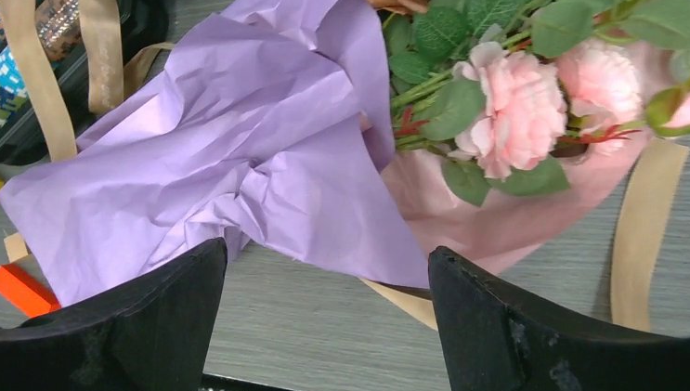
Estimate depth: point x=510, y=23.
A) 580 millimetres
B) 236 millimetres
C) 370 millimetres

B)

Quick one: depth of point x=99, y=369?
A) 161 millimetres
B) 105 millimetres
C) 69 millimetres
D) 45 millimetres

C)

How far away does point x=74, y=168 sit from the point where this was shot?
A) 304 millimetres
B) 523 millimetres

A)

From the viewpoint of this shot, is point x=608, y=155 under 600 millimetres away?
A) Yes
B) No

A)

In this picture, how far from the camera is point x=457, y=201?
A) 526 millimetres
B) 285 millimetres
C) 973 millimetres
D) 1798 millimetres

B)

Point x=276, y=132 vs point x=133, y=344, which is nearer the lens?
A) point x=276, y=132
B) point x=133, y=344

B)

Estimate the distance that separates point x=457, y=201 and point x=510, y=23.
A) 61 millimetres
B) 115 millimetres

B)

